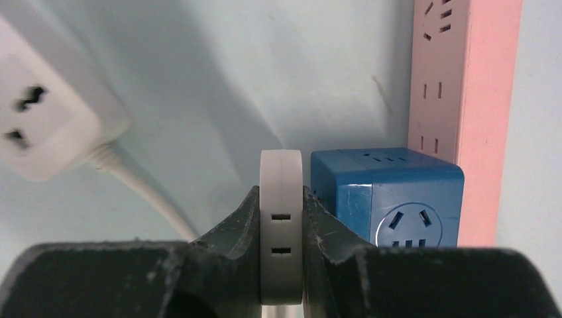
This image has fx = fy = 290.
If I'm looking through this camera, how far away is the spot at pixel (x=276, y=40)? Answer in a sentence.
That's 0.161 meters.
Measure how far the spot at pixel (x=263, y=222) and the spot at pixel (x=544, y=261) are from each other. Tell me briefly.
Approximately 0.237 meters.
Nearer to camera: the spot at pixel (x=195, y=203), or the spot at pixel (x=544, y=261)? Answer in a sentence.
The spot at pixel (x=195, y=203) is the nearer one.
Has the spot at pixel (x=72, y=173) got more than 0.067 meters of space between it and the camera? Write 1 for yes and 0 for no.
1
How far do you reckon the spot at pixel (x=72, y=173) is from the spot at pixel (x=195, y=203)? Tell me briefly.
Looks like 0.073 meters.
